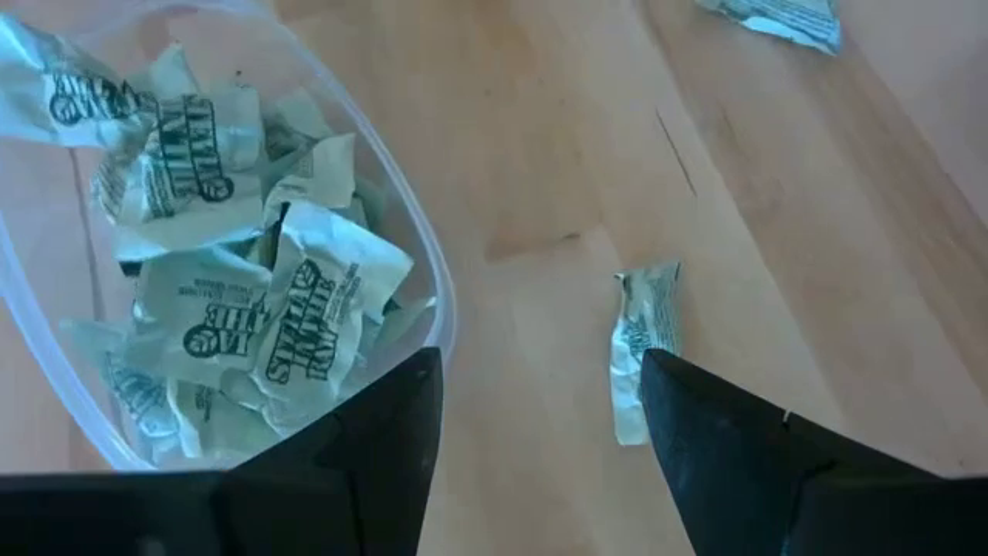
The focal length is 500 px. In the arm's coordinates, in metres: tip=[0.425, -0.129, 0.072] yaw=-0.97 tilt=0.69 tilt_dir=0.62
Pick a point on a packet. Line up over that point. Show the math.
Packet: pixel (204, 314)
Spot straight below the gripper: (535, 398)
Gap right in the image ≈ -0.084 m
Gap up in the image ≈ 0.015 m
Image right, in the arm's axes = (cos(yaw), sin(yaw)) = (cos(-0.97), sin(-0.97)) = (0.565, -0.825)
Image up, in the arm's axes = (-sin(yaw), cos(yaw)) = (0.825, 0.565)
Move = gap right × image right + gap up × image up = -0.084 × (0.565, -0.825) + 0.015 × (0.825, 0.565) = (-0.035, 0.078) m
Target = tip + move = (0.425, -0.129) + (-0.035, 0.078) = (0.390, -0.051) m
Length of the move = √((-0.035)² + 0.078²) = 0.085 m
Lined up already (within 0.02 m)? 0.085 ≥ 0.02, so no
